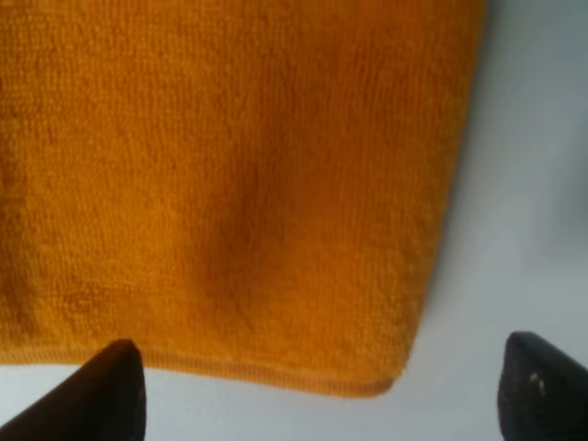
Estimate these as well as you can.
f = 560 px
Operator: Estimate the distance from the camera to the towel at (230, 184).
Robot: Depth: 4.8 inches.
Operator: Estimate the distance from the camera to the bare table at (524, 184).
Robot: Depth: 5.2 inches.
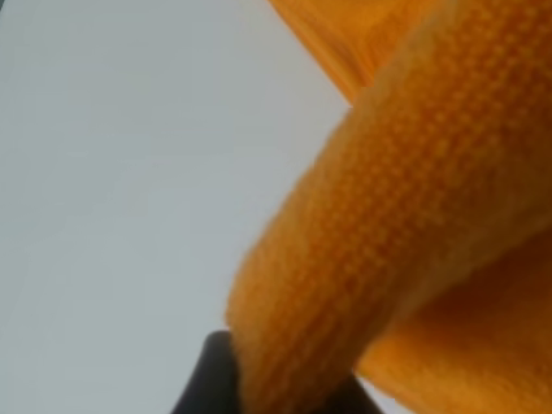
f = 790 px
Operator: Estimate the distance from the camera to the surface at (253, 123).
Robot: Depth: 10.3 inches.
Operator: Estimate the distance from the camera to the surface at (9, 392).
Robot: Depth: 14.1 inches.
